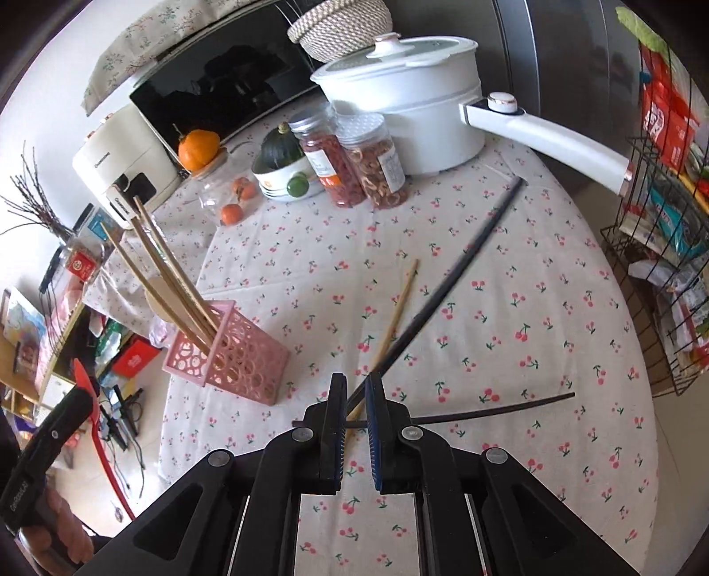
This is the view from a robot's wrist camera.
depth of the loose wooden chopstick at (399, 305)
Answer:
About 26.9 centimetres from the camera.
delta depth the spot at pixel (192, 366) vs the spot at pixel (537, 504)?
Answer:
The spot at pixel (192, 366) sits 19.4 centimetres further back.
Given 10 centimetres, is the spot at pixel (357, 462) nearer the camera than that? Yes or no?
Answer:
No
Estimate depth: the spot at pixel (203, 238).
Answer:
Its depth is about 59.8 centimetres.
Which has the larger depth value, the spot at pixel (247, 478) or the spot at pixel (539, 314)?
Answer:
Looks like the spot at pixel (539, 314).
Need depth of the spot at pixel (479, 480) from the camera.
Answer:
I'd say 6.1 centimetres.
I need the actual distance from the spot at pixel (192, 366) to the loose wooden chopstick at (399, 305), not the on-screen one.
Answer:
My estimate is 22.0 centimetres.
